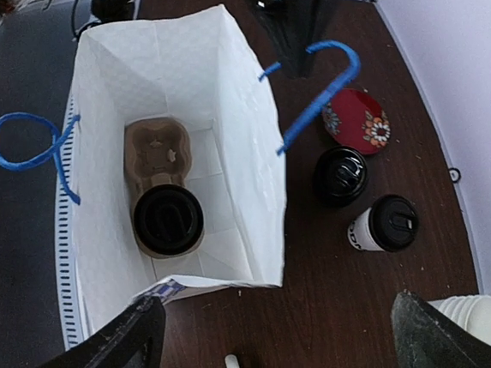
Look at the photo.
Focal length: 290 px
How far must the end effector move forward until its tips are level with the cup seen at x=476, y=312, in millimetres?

About 133 millimetres.

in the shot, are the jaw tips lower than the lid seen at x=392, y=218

Yes.

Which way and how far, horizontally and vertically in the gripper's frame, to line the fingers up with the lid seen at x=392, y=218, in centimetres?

17.2 centimetres right; 15.1 centimetres down.

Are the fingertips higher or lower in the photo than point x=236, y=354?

Higher.

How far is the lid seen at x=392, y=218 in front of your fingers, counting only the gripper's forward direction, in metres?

About 0.269 metres.

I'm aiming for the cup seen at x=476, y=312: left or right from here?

Right.

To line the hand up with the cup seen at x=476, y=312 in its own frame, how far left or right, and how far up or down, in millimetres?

291 millimetres right; 238 millimetres down.

